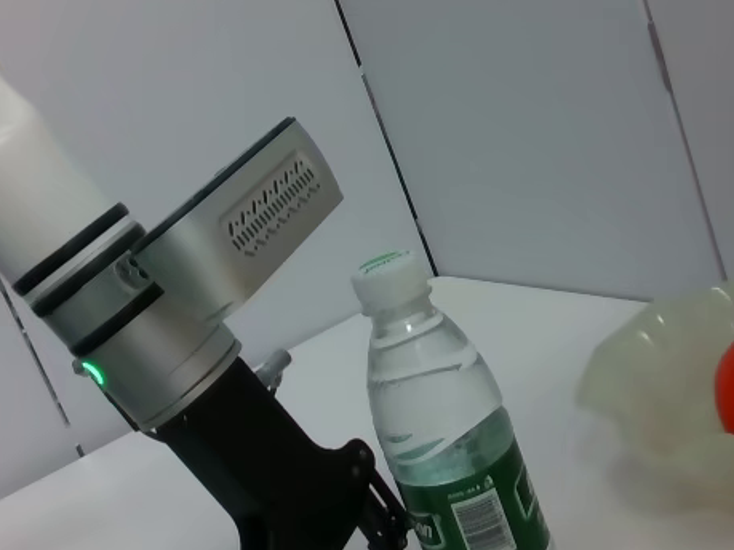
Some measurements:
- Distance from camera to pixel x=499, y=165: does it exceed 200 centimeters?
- no
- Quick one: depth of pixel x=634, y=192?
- 71.9 centimeters
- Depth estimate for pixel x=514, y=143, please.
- 82.1 centimeters
